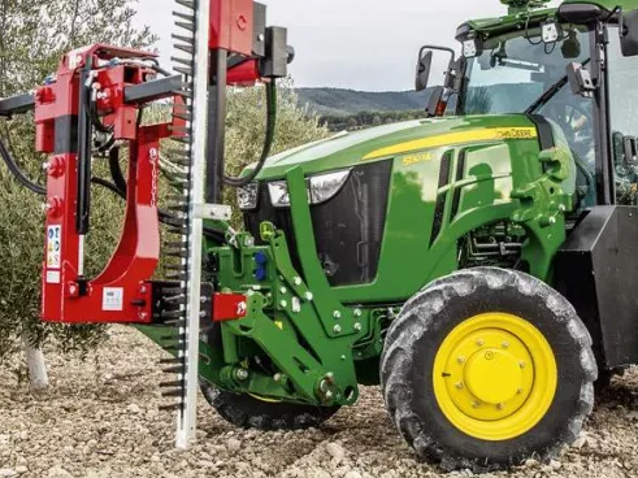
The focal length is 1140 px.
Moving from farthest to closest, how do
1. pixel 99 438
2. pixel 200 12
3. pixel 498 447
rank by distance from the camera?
pixel 99 438 > pixel 498 447 > pixel 200 12

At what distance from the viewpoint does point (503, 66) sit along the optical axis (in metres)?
7.30

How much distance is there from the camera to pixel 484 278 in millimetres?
5606

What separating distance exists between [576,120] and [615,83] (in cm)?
36

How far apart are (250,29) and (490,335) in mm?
1952

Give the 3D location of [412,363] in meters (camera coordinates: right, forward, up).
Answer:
(0.45, 5.44, -0.58)

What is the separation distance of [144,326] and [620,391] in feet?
11.9

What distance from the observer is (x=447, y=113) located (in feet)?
24.9

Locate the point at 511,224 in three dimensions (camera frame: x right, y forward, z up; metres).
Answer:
(1.11, 6.49, 0.09)

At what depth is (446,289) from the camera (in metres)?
5.55

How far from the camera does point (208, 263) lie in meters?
5.95

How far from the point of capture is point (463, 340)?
18.5ft

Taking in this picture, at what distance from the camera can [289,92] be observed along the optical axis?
65.4ft

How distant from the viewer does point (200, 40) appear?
4741 millimetres

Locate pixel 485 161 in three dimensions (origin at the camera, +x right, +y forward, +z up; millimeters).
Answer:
(937, 6343, 435)

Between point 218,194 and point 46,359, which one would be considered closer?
point 218,194

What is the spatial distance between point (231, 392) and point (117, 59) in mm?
2184

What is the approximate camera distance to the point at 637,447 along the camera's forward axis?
20.5 feet

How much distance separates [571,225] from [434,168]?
1.01 meters

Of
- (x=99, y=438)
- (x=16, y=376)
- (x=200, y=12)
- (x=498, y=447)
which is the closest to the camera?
(x=200, y=12)

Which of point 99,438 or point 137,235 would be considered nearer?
point 137,235

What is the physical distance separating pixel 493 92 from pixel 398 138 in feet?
4.50

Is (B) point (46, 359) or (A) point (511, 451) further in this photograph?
(B) point (46, 359)
